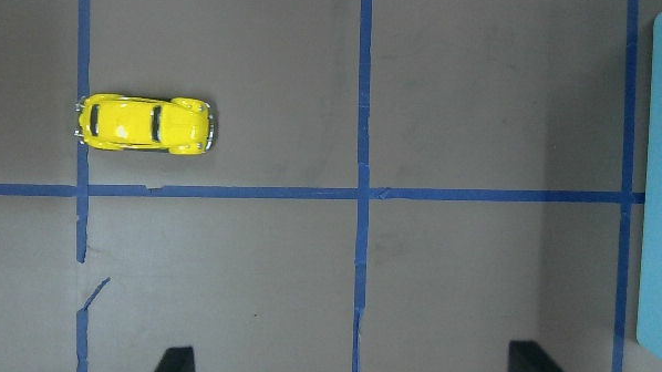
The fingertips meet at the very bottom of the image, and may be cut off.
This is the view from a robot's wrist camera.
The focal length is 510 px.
The lateral move that lines the hand up with the car at (x=116, y=122) is 17.3cm to the left.
Only counting the approach direction, the car at (x=116, y=122) is forward of the fingertip plane by 27.2cm.
